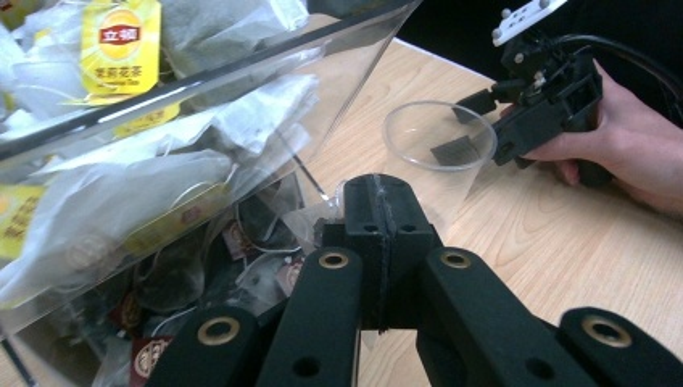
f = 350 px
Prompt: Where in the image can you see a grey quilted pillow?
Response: I can't spot any grey quilted pillow.

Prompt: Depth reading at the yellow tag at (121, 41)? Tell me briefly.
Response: Close to 0.115 metres.

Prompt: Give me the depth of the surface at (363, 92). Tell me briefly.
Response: About 0.416 metres from the camera.

